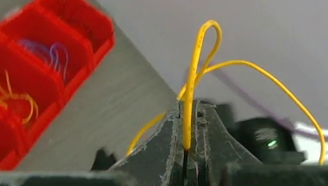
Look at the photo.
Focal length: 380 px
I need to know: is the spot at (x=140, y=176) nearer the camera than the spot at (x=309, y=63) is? Yes
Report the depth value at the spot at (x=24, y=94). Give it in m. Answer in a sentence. The camera is separated from the spot at (x=24, y=94) by 0.715 m.
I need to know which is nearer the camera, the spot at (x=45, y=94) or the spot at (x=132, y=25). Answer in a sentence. Between the spot at (x=45, y=94) and the spot at (x=132, y=25), the lens is nearest to the spot at (x=45, y=94).
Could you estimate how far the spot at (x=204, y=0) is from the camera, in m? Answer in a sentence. From the viewpoint of this photo, the spot at (x=204, y=0) is 0.905 m away.
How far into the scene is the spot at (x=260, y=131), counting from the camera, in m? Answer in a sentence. The range from the camera to the spot at (x=260, y=131) is 0.471 m.
